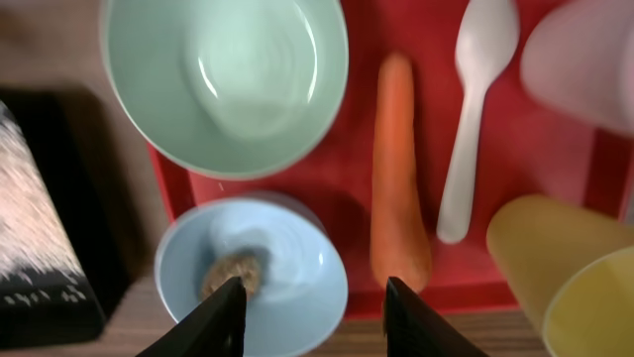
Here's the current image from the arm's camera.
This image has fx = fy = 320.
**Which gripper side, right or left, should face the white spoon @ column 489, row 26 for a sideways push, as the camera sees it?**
Right.

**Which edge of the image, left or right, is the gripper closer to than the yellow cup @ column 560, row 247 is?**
Left.

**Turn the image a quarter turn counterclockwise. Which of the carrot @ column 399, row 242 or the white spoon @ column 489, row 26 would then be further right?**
The carrot.

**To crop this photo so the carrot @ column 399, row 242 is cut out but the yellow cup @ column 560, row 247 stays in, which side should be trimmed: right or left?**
Left.

